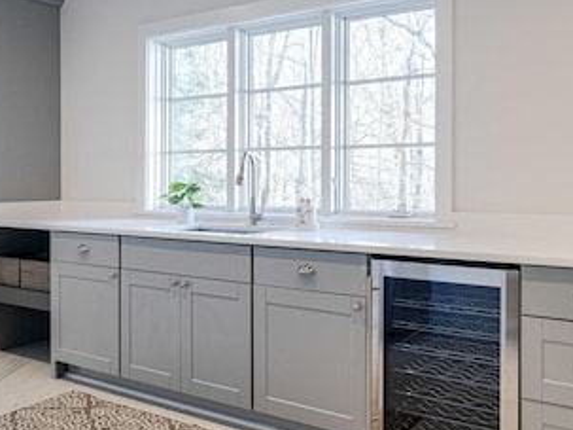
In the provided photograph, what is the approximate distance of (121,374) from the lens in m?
3.24

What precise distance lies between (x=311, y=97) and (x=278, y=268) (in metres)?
1.20

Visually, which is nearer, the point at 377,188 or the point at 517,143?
the point at 517,143

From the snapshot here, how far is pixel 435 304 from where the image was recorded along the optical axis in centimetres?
216

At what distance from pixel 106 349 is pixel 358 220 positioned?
4.88 ft

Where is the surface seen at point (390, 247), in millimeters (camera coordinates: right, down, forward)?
(405, 121, 2232)

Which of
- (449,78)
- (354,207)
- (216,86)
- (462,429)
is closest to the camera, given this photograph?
(462,429)

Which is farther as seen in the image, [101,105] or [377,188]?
[101,105]

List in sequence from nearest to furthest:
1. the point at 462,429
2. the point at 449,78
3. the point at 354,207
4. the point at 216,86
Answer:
the point at 462,429, the point at 449,78, the point at 354,207, the point at 216,86

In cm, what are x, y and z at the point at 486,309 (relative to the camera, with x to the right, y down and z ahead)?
(71, 33, 202)

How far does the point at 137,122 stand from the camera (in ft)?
13.2

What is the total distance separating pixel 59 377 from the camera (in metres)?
3.61

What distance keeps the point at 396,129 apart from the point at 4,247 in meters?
2.75

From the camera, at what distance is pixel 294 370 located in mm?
2550

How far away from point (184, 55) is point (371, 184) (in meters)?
1.67

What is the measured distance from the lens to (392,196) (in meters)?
3.02

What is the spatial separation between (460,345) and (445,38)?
4.64 feet

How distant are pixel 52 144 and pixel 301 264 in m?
2.72

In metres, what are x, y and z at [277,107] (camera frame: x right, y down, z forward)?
(-0.04, -0.65, 3.52)

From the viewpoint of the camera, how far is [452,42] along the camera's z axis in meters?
2.64

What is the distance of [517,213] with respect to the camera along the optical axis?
2.49m

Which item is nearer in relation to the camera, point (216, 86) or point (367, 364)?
point (367, 364)

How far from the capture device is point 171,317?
301cm
